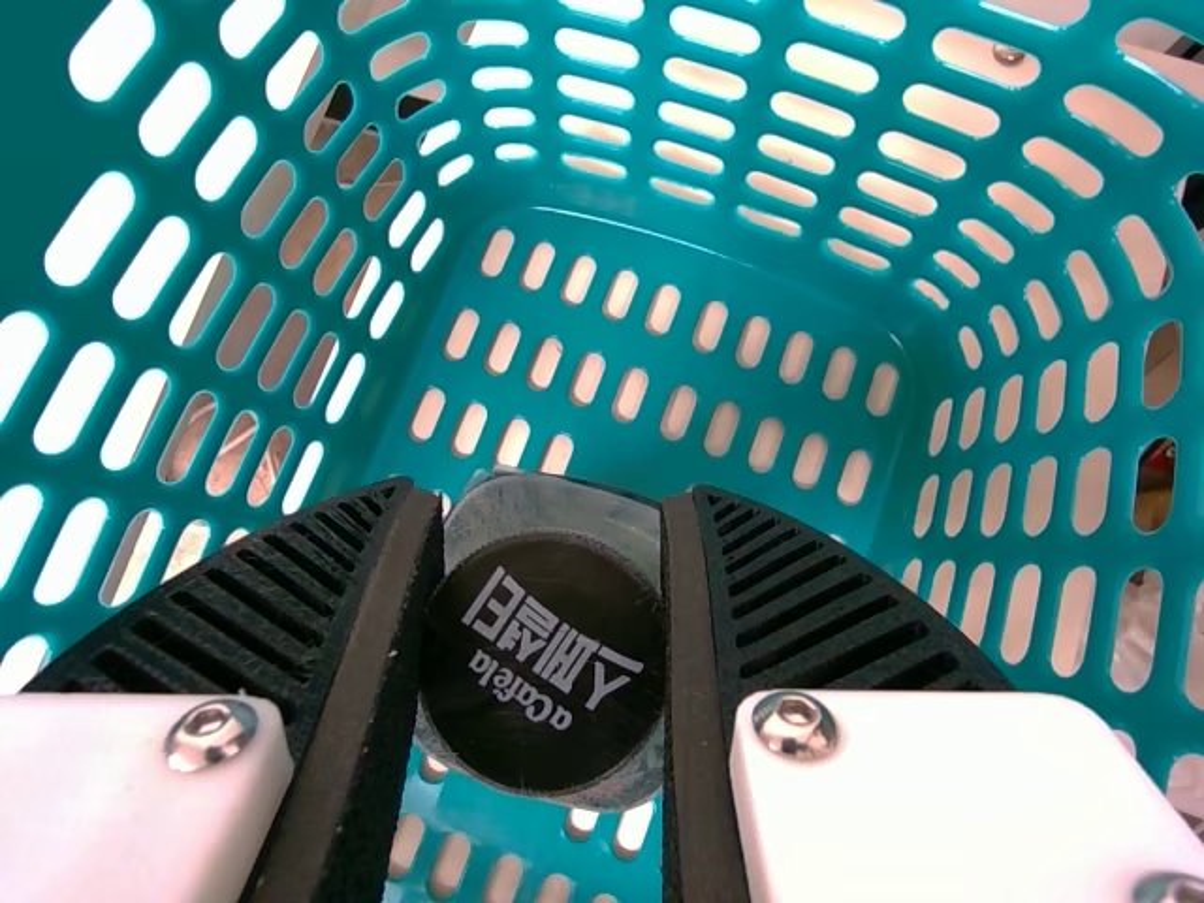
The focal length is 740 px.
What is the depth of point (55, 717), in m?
0.07
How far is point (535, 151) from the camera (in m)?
0.27
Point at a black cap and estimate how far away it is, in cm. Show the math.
Position in the image: (540, 678)
Edges: (542, 533), (542, 792)
Size in the image = 792 - 533 = 259 px
True size ≈ 3.7 cm
Depth = focal length × true size / size in the image = 740 × 3.7 / 259 = 10.6 cm
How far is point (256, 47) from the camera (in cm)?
17.1
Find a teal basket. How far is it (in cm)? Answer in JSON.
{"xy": [841, 262], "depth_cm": 27.2}
